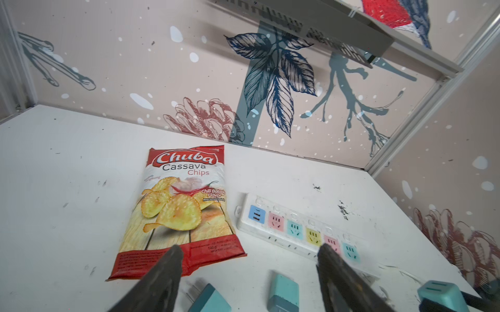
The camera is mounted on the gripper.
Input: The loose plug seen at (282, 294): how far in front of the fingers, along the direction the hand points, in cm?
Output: Roughly 8.6 cm
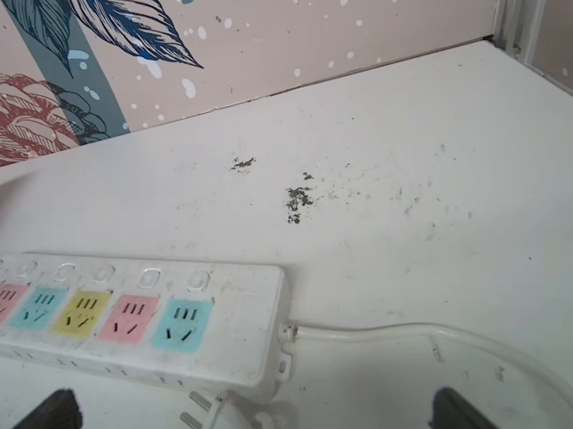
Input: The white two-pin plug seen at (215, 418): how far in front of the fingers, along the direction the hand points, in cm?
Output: Roughly 5.9 cm
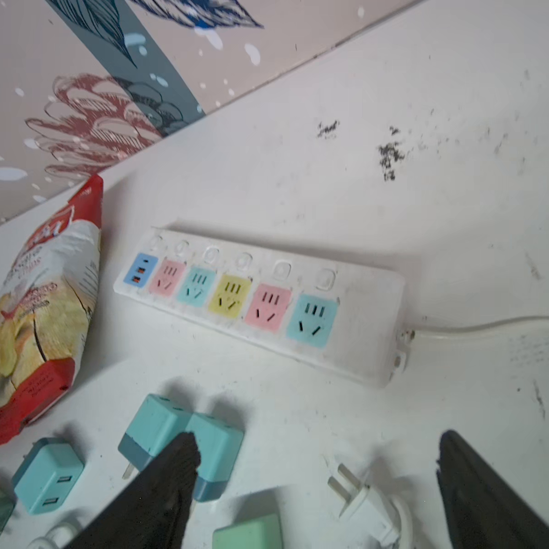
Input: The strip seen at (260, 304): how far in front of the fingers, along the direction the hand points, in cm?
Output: Roughly 15.6 cm
